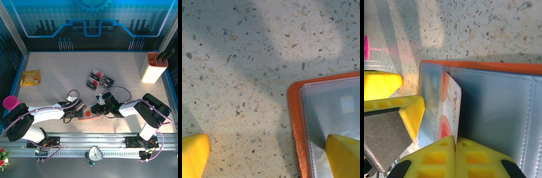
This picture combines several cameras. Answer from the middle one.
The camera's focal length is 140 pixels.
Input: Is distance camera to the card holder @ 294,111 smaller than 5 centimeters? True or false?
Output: false
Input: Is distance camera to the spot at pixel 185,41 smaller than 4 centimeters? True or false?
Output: false
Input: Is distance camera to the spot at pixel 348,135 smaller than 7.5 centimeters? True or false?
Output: false
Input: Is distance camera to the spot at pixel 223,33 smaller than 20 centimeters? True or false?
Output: true
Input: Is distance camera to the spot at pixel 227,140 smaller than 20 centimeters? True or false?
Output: true
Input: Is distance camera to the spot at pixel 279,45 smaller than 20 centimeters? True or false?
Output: true
